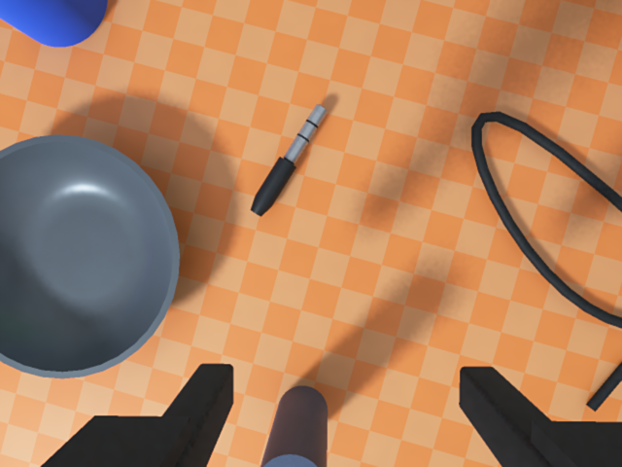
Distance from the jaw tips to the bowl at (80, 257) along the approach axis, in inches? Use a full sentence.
The approach depth from the fingertips to the bowl at (80, 257) is about 2.6 in.
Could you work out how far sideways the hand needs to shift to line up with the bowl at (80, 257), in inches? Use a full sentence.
The lateral shift required before the jaws line up with the bowl at (80, 257) is 4.8 in left.
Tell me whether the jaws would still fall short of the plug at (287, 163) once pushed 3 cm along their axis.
yes
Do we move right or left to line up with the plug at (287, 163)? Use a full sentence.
Relative to my fingers, the plug at (287, 163) is on my left.
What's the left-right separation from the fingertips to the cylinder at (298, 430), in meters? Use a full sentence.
Taken left-right from the claw, the cylinder at (298, 430) is located 0.017 m left.
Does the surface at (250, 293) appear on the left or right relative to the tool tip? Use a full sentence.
The lateral correction needed for the surface at (250, 293) is to the left.
